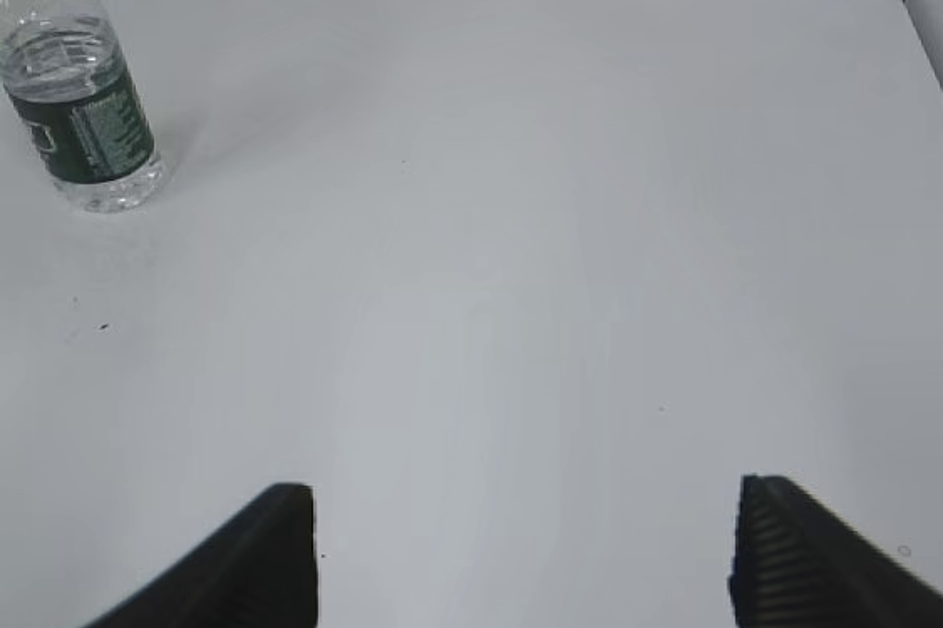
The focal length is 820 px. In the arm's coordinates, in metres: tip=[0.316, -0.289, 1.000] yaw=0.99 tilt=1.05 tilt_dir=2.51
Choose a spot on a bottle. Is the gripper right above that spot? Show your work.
Bottle: pixel (84, 109)
Spot straight below the gripper: below the image
Offset right in the image ≈ -0.204 m
Offset up in the image ≈ 0.304 m
Image right, in the arm's axes = (cos(yaw), sin(yaw)) = (cos(0.99), sin(0.99)) = (0.549, 0.836)
Image up, in the arm's axes = (-sin(yaw), cos(yaw)) = (-0.836, 0.549)
Move = offset right * image right + offset up * image up = -0.204 * (0.549, 0.836) + 0.304 * (-0.836, 0.549) = (-0.366, -0.004) m
Goal = tip + move = (0.316, -0.289) + (-0.366, -0.004) = (-0.050, -0.293) m
Length of the move = sqrt((-0.366)^2 + (-0.004)^2) = 0.366 m
Lined up (within 0.02 m)? 0.366 >= 0.02, so no
